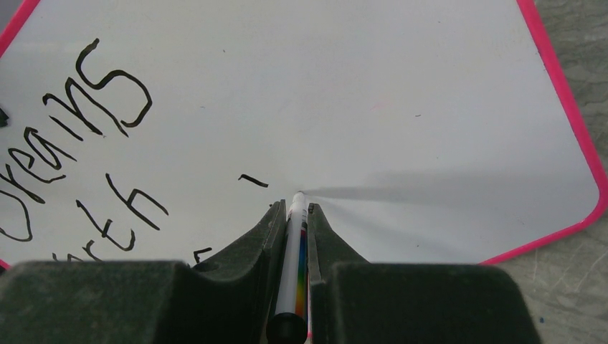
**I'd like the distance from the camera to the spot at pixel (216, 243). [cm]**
Depth: 23.8 cm.

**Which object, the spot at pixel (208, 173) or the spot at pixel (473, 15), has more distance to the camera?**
That would be the spot at pixel (208, 173).

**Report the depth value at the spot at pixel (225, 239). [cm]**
23.5 cm from the camera.

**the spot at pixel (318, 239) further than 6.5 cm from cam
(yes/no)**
Yes.

